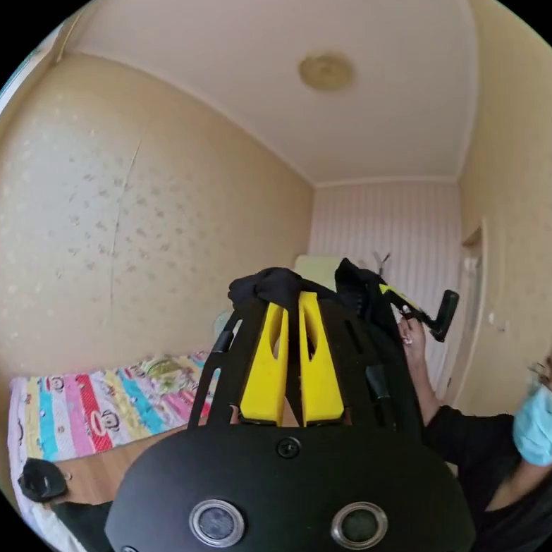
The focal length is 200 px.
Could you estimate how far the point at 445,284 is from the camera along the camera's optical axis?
6.637 ft

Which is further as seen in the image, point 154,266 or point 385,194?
point 385,194

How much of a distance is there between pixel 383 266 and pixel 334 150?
1753 millimetres

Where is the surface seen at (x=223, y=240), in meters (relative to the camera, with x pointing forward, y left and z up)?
(2.111, 0.566, 0.382)

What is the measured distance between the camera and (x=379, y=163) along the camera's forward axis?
2.367 metres

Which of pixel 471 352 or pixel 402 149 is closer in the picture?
pixel 471 352

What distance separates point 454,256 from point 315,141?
2.407 metres

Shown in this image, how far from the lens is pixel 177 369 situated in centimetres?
139.6

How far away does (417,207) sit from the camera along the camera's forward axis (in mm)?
2332

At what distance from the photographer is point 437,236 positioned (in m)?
2.143

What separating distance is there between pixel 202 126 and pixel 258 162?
2.835ft

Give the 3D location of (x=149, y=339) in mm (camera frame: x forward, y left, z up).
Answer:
(1519, 1138, -528)

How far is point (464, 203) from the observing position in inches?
70.65

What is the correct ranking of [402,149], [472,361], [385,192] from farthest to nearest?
[385,192] → [402,149] → [472,361]

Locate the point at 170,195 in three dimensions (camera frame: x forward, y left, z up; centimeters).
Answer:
(162.4, 96.6, 73.7)

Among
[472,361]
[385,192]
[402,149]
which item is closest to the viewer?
[472,361]

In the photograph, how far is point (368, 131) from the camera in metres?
1.828

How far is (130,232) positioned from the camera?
138.7 cm

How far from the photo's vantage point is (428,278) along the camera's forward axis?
219.1cm

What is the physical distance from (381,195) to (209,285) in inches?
108.18

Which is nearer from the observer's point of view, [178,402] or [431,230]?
[178,402]

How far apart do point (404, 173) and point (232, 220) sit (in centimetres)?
255.6

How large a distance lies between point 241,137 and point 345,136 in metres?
1.259
